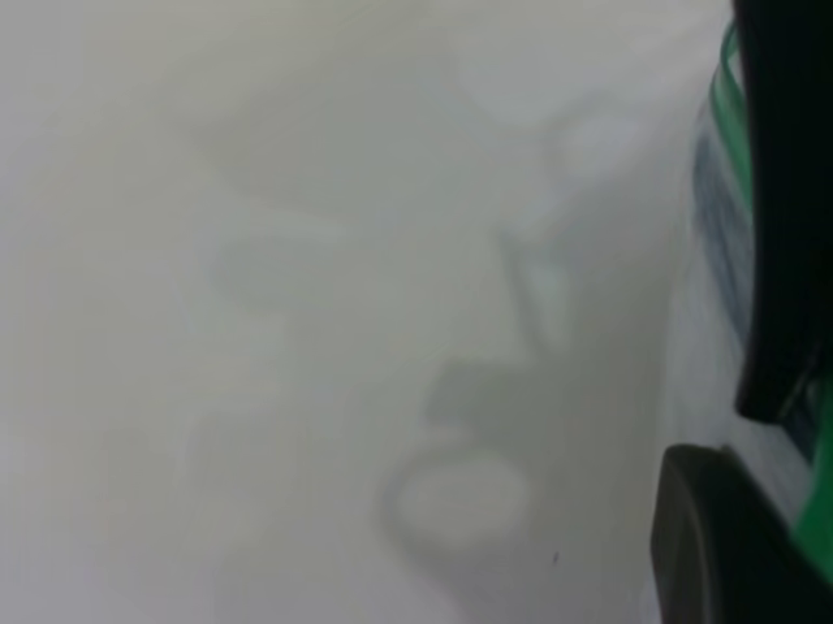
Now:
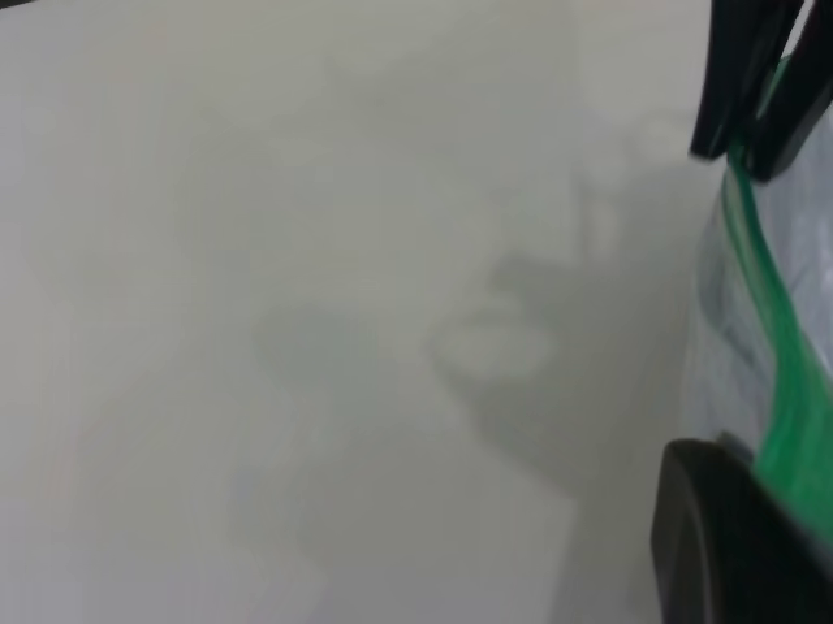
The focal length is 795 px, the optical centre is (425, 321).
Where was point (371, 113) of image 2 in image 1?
[191, 183]
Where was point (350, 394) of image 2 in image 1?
[229, 552]
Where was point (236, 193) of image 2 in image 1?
[52, 319]
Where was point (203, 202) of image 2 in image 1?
[16, 339]
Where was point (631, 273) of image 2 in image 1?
[518, 325]
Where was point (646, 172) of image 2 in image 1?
[512, 193]
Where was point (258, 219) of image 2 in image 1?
[83, 348]
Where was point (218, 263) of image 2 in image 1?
[46, 416]
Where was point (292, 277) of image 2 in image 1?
[135, 415]
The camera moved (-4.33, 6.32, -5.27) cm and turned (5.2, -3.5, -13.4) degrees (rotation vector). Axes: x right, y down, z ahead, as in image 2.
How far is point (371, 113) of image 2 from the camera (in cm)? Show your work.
In image 1: (191, 183)
Lens distortion: small
With the camera's turn undone = (191, 183) rotated by (-5.2, 3.5, 13.4) degrees = (274, 214)
Shift in y = 214 − 113 = 101 px
Pixels from centre = 214 − 321 = -107 px
Depth = (focal length × move down − pixels from centre × move ahead) / shift = (795 × 6.32 − (-107) × (-5.27)) / 101 = (5024.4 − 563.89) / 101 = 4460.51 / 101 = 44.2 cm
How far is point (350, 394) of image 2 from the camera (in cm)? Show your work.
In image 1: (229, 552)
Lens distortion: small
With the camera's turn undone = (229, 552) rotated by (-5.2, 3.5, 13.4) degrees = (218, 580)
Shift in y = 580 − 394 = 186 px
Pixels from centre = 580 − 321 = 259 px
Depth = (focal length × move down − pixels from centre × move ahead) / shift = (795 × 6.32 − 259 × (-5.27)) / 186 = (5024.4 − (-1364.93)) / 186 = 6389.33 / 186 = 34.4 cm
